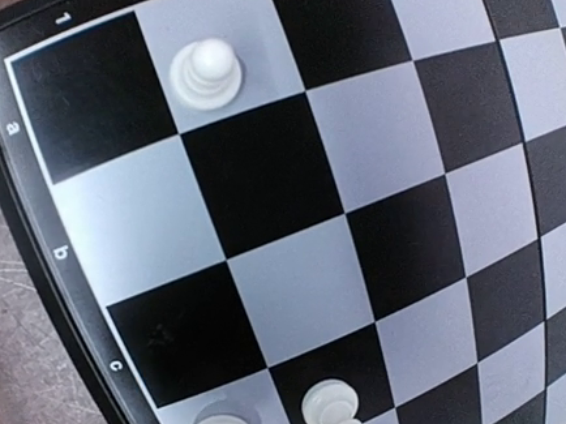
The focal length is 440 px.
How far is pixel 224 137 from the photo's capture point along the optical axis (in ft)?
0.328

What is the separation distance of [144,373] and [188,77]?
0.236 ft

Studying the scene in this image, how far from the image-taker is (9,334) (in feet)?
0.354

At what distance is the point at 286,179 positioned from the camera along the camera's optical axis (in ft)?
0.344

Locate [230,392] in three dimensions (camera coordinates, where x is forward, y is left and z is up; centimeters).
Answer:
(10.9, 1.3, -4.7)

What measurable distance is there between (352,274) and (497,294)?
0.052 meters

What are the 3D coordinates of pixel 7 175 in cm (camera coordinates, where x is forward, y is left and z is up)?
(8.8, 6.3, 0.9)

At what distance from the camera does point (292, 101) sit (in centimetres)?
10.3

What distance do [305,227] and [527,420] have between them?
0.124m

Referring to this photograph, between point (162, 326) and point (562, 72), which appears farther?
point (562, 72)

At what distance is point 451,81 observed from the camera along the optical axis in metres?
0.113

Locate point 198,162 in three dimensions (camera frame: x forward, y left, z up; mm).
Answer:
(99, 19, 11)

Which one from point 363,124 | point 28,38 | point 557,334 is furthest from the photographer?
point 557,334

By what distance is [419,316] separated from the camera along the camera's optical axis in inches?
4.72

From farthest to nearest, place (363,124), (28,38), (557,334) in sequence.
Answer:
(557,334) > (363,124) > (28,38)

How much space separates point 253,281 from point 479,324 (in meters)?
0.074

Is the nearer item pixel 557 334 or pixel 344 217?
pixel 344 217

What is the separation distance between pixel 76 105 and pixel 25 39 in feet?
0.069

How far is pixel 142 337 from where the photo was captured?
0.101m

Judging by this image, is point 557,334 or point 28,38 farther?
point 557,334

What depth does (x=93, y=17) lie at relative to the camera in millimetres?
89

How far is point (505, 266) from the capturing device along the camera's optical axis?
4.96 inches

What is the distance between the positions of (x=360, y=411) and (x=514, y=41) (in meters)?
0.121
